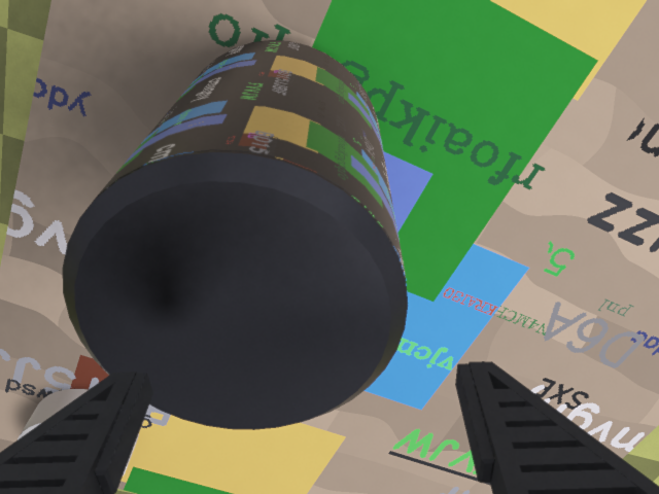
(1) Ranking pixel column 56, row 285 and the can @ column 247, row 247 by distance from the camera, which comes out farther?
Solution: Of pixel column 56, row 285 and the can @ column 247, row 247, the one sitting further away is pixel column 56, row 285.
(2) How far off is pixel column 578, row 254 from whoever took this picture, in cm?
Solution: From the viewpoint of this photo, pixel column 578, row 254 is 23.9 centimeters away.
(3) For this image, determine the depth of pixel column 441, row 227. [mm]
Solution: The camera is separated from pixel column 441, row 227 by 233 millimeters.
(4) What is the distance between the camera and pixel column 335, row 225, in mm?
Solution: The range from the camera to pixel column 335, row 225 is 108 millimeters.
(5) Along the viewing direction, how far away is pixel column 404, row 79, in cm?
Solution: From the lens, pixel column 404, row 79 is about 20.2 centimeters away.
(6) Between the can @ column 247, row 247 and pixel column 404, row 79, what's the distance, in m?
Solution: Going straight from the can @ column 247, row 247 to pixel column 404, row 79 covers 0.118 meters.
